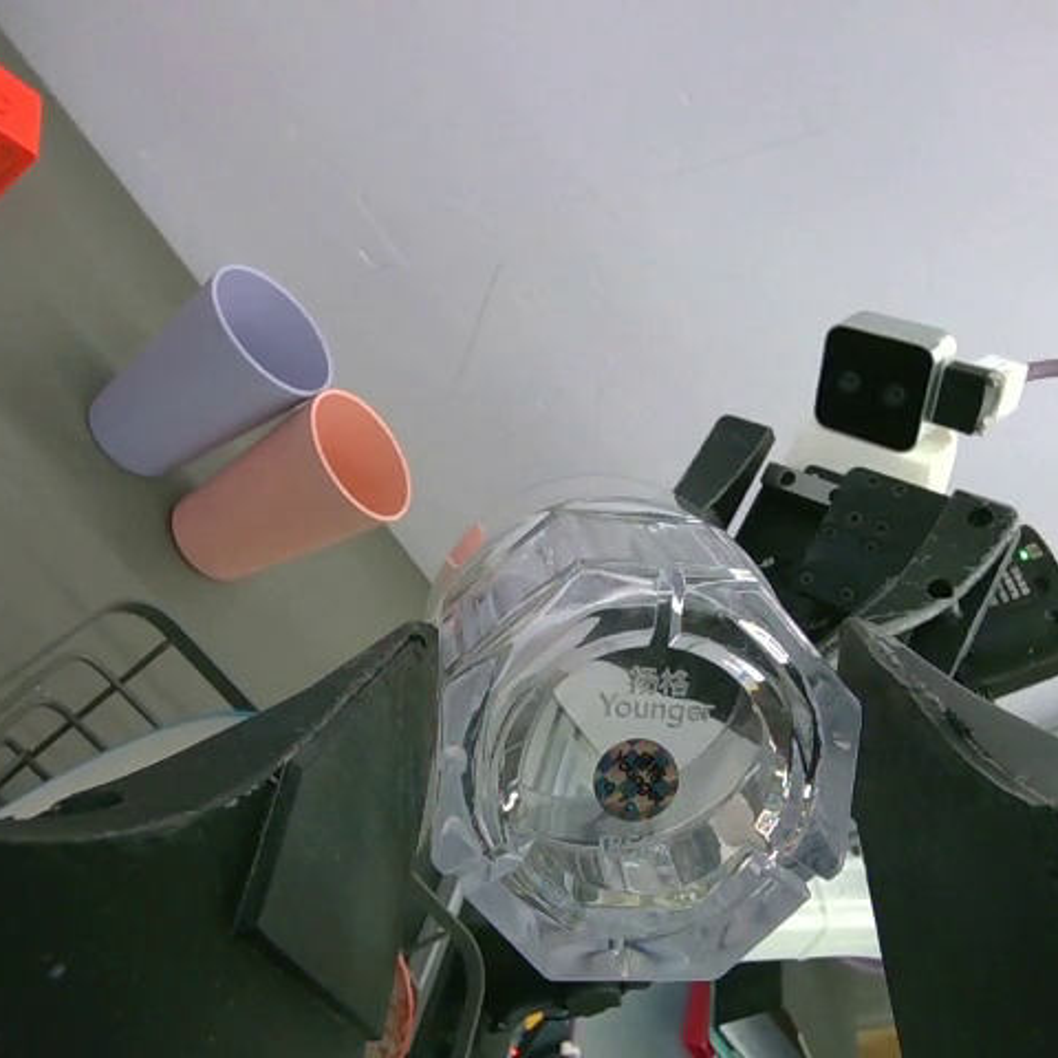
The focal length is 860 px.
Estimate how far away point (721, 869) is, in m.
0.13
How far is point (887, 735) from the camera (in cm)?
11.6
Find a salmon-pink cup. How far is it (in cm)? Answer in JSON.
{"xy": [325, 479], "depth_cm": 48.3}
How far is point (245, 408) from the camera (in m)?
0.49
